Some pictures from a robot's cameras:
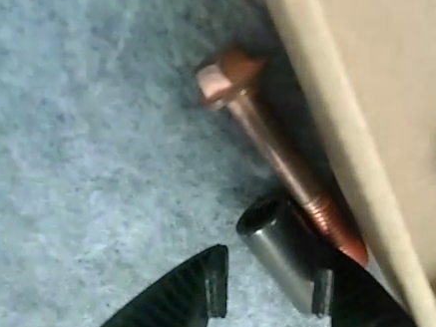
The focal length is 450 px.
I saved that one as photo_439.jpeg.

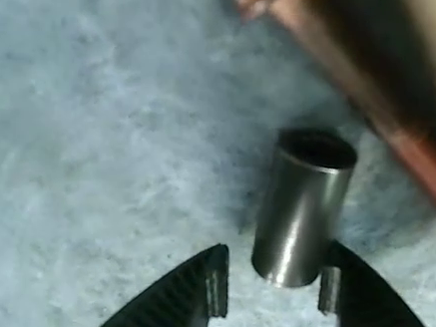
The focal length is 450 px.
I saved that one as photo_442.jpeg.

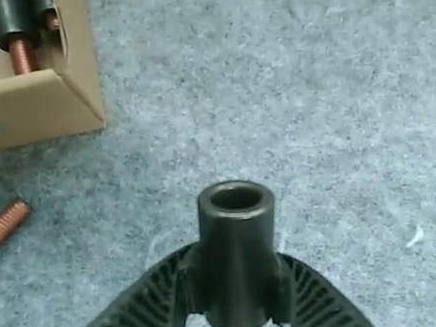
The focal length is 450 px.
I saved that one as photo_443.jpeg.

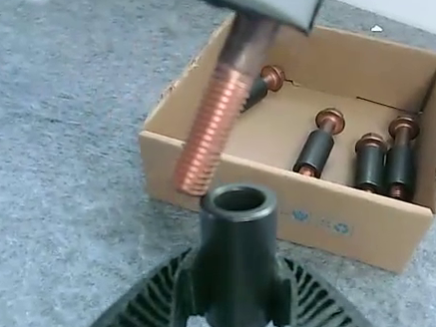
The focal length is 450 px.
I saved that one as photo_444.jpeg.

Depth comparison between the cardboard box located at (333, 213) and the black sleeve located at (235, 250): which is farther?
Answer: the cardboard box
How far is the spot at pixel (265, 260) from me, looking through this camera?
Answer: 107 millimetres
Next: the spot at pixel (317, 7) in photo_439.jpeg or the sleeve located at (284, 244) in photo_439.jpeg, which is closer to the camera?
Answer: the spot at pixel (317, 7) in photo_439.jpeg
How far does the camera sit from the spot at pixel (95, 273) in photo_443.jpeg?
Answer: 193 millimetres
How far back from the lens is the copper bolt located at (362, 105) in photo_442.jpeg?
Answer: 86 millimetres
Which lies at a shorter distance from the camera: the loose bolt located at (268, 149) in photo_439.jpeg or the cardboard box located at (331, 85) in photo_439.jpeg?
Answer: the cardboard box
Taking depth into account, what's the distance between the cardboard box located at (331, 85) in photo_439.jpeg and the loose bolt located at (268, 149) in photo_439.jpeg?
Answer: 49 millimetres
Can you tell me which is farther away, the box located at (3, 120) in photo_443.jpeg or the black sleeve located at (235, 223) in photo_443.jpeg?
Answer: the box
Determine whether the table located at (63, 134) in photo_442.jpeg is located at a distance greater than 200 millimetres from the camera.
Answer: nope
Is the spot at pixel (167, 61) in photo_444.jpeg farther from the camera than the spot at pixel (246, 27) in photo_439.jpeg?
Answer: yep
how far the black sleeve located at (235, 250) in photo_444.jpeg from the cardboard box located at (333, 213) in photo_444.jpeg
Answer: 129 millimetres
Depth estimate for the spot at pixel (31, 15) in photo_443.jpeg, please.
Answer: 207 millimetres
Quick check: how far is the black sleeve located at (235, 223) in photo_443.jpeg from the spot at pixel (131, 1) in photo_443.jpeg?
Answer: 157 millimetres
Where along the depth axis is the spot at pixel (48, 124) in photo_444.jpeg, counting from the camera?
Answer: 322 millimetres
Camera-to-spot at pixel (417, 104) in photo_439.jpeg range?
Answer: 109 millimetres
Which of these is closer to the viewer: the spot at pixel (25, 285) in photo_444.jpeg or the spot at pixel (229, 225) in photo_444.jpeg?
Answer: the spot at pixel (229, 225) in photo_444.jpeg
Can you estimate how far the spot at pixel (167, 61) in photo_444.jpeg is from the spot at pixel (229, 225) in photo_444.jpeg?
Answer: 299 millimetres
